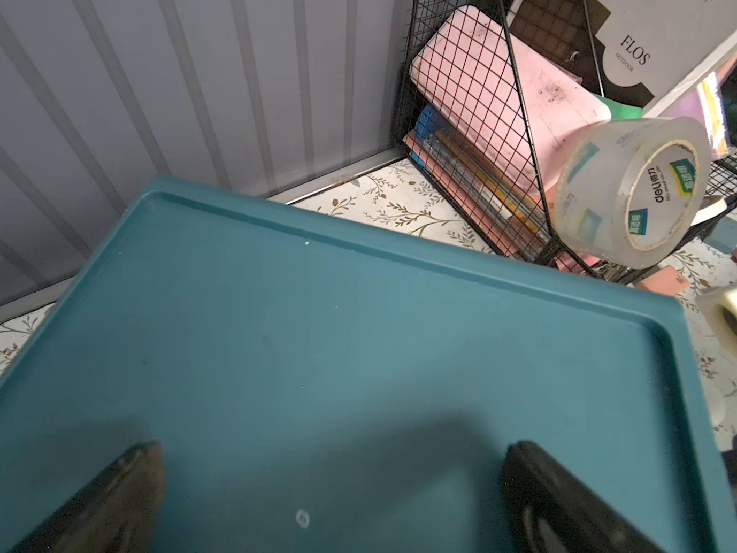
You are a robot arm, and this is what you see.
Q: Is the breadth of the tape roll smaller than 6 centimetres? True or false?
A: False
